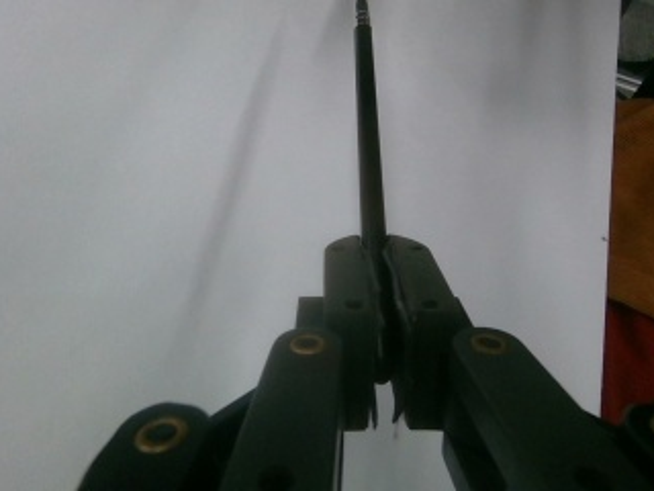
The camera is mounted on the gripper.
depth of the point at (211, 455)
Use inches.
~2.3 in
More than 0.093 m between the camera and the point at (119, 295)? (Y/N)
Y
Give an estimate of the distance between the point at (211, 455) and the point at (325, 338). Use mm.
~24 mm
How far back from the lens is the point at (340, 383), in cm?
~6.4 cm
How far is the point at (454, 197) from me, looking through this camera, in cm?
~19.9 cm
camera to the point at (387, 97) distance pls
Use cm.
~21.6 cm
